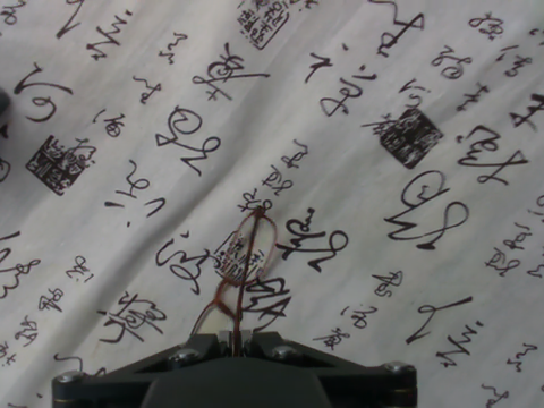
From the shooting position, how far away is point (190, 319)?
1.132 feet

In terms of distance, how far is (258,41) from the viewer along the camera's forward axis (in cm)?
32.2

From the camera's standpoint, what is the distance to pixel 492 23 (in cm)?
32.1

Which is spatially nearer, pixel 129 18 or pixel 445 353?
pixel 129 18

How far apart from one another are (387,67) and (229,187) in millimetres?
125

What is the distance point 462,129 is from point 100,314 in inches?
10.49

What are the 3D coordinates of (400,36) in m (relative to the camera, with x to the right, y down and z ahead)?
(0.080, -0.104, 0.323)

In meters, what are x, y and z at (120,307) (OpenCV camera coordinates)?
(-0.103, 0.071, 0.345)

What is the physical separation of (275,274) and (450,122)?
147mm

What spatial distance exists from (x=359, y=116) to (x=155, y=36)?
140 millimetres

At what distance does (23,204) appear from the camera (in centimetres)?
33.7

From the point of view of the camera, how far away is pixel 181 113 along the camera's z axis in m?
0.33

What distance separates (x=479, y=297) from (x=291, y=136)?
6.30 inches

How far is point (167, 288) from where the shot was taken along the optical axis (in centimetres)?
34.3

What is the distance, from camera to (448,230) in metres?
0.34

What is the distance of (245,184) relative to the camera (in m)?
0.33

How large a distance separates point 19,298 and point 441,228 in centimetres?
28.6

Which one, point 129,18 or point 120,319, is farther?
point 120,319

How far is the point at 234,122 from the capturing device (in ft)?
1.07

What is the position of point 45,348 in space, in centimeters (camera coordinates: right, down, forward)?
(-15.5, 9.9, 34.6)
